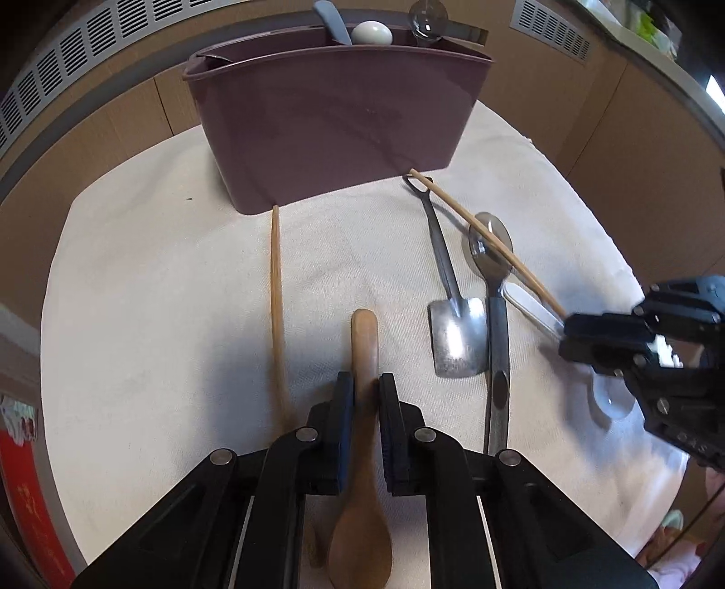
Estimate the camera's range to the spot at (x=193, y=285). Report lengths in m. 0.143
What's the range from the camera to the spot at (x=176, y=407) in m? 0.113
distance camera the spot at (x=496, y=321)
Report lengths in m. 0.143
closer to camera: the spot at (x=434, y=397) or the spot at (x=493, y=243)? spot at (x=434, y=397)
Determine the distance from the spot at (x=496, y=321) to the spot at (x=193, y=285). Report lengths in m. 0.176
Report the depth value at the spot at (x=367, y=342). Report lengths in m. 0.133
What's the camera depth reading for the spot at (x=490, y=401) in m? 0.127
Calculate the distance from the spot at (x=176, y=407) to the spot at (x=434, y=397). Report lengths in m. 0.131
